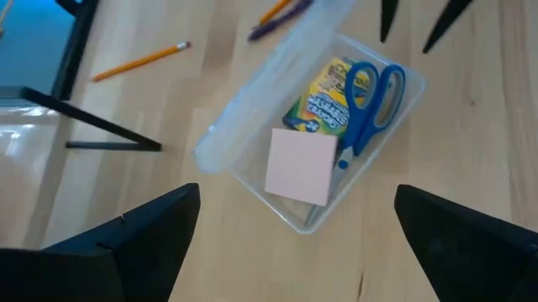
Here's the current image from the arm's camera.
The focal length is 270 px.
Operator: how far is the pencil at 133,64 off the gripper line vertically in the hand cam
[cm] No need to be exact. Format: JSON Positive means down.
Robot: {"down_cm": -4}
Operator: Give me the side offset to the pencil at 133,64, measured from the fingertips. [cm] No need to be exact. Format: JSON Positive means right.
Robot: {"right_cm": -23}
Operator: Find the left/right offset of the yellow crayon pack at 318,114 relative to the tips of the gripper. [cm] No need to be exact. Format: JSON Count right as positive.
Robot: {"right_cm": 4}
